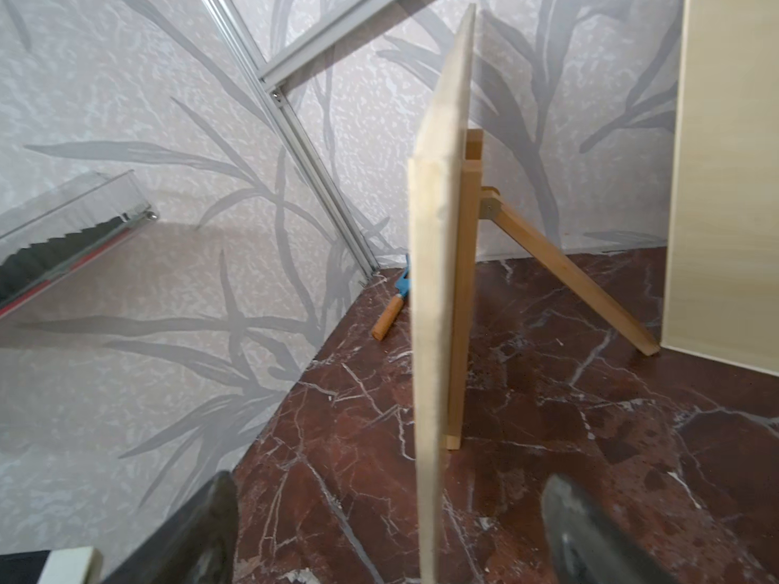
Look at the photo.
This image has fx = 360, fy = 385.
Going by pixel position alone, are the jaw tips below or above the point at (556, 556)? above
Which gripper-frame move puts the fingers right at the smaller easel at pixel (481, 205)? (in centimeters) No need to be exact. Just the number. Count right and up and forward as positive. [+7, +2, +20]
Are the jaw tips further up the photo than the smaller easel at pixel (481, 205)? no
